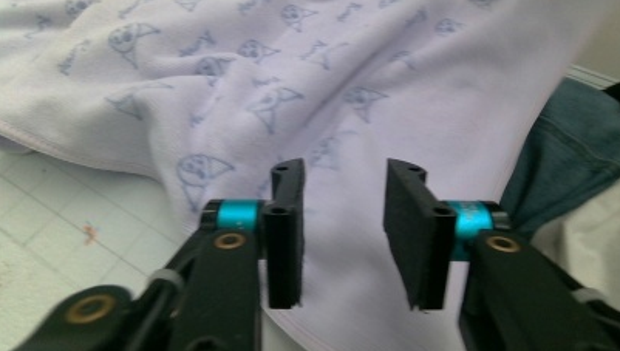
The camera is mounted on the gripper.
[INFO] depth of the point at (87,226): 0.17m
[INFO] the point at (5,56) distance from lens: 0.22m
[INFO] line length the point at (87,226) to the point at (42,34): 0.15m
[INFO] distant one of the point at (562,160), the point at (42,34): the point at (562,160)
